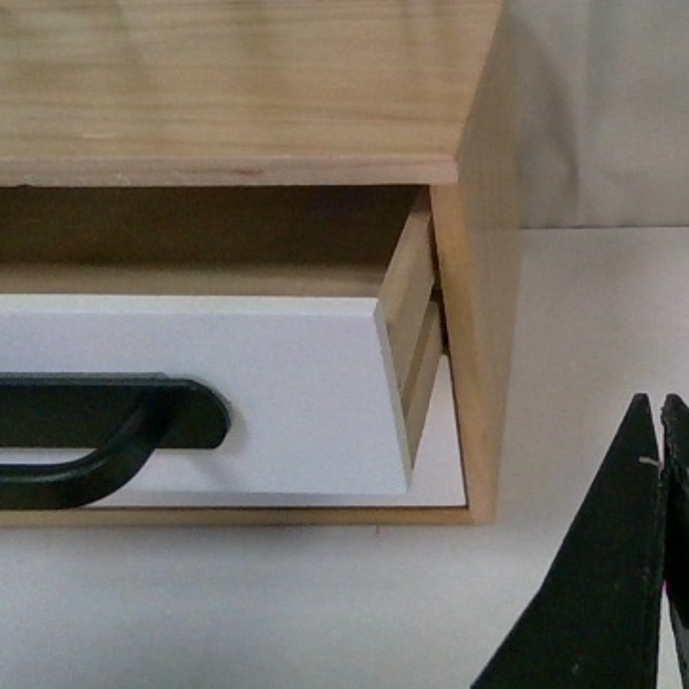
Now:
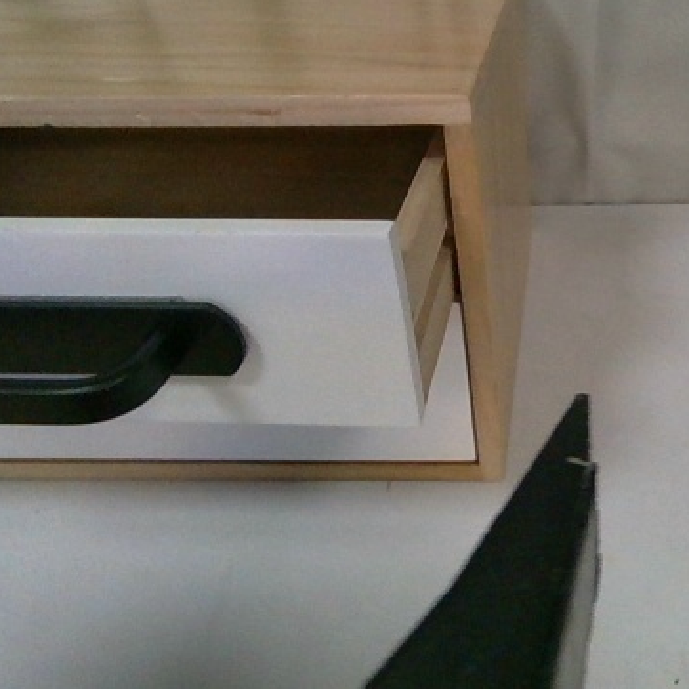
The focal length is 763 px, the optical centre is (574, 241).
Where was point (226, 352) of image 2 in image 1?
[209, 426]
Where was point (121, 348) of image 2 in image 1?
[101, 425]
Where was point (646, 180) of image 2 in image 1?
[636, 204]
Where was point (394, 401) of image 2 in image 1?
[380, 472]
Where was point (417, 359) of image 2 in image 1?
[403, 429]
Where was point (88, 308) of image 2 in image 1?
[67, 385]
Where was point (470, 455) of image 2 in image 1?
[459, 500]
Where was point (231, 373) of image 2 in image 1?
[215, 445]
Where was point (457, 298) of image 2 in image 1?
[445, 351]
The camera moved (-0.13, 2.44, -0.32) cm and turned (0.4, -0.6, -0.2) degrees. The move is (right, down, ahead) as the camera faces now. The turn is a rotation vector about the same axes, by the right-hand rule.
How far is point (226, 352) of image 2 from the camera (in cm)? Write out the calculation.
Same point in image 1: (209, 426)
Lens distortion: small
Without the rotation = (209, 426) rotated by (-0.4, 0.6, 0.2) degrees = (218, 429)
Shift in y = 429 − 352 = 77 px
Pixels from centre = 429 − 241 = 188 px
Depth = (focal length × move down − pixels from centre × move ahead) / shift = (763 × 2.44 − 188 × (-0.32)) / 77 = (1861.72 − (-60.16)) / 77 = 1921.88 / 77 = 25.0 cm
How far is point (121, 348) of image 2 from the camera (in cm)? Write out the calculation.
Same point in image 1: (101, 425)
Lens distortion: small
Without the rotation = (101, 425) rotated by (-0.4, 0.6, 0.2) degrees = (111, 428)
Shift in y = 428 − 348 = 80 px
Pixels from centre = 428 − 241 = 187 px
Depth = (focal length × move down − pixels from centre × move ahead) / shift = (763 × 2.44 − 187 × (-0.32)) / 80 = (1861.72 − (-59.84)) / 80 = 1921.56 / 80 = 24.0 cm
